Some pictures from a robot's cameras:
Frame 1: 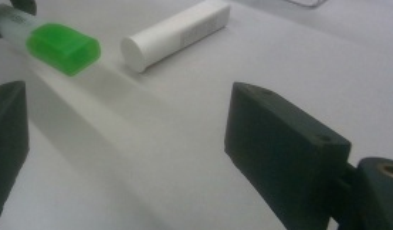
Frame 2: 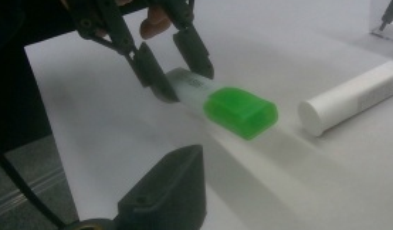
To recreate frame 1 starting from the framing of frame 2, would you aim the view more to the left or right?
right

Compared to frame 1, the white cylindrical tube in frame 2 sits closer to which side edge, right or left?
right

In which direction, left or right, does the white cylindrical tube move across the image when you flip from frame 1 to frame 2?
right

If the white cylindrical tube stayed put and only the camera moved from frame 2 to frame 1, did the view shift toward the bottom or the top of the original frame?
the bottom

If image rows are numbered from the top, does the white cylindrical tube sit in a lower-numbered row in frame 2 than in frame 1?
no

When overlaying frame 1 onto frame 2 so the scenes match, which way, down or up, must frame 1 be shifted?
down

